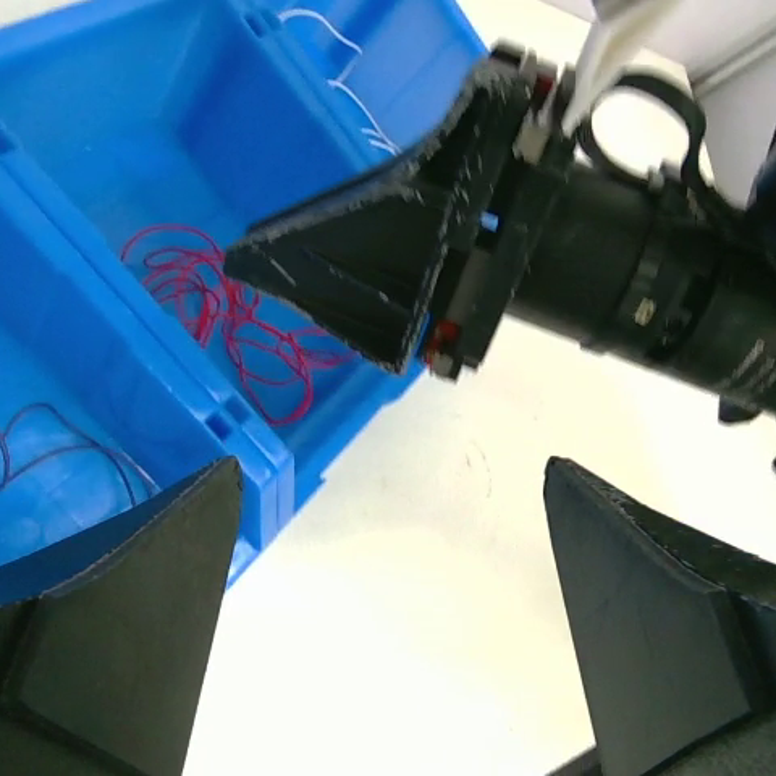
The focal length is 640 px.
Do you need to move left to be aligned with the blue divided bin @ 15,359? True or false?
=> True
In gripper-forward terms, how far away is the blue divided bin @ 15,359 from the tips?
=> Around 133mm
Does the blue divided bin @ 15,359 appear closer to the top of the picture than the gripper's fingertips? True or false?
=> True
